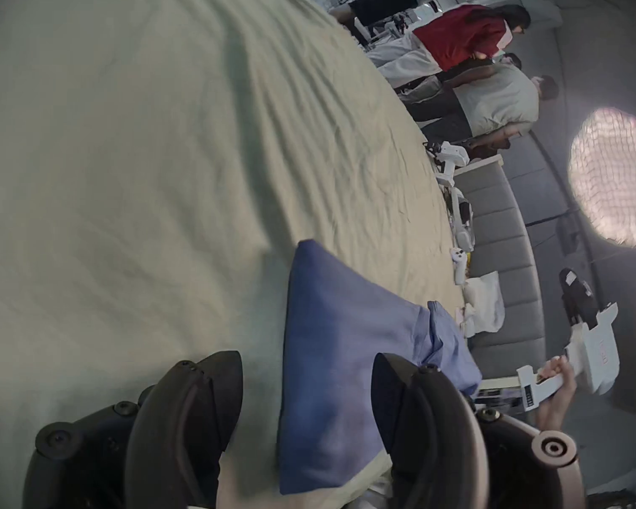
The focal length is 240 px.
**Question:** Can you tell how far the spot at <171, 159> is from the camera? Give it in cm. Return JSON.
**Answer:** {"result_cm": 9.5}

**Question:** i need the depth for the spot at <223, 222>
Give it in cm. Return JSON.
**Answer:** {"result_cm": 11.3}

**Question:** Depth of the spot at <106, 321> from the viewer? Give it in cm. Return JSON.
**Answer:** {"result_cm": 6.1}

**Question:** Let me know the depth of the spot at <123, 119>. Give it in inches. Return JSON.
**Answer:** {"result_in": 2.9}

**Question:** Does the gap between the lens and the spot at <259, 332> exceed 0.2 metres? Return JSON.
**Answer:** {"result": false}

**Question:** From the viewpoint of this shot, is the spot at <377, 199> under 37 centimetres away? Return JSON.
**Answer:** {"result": true}

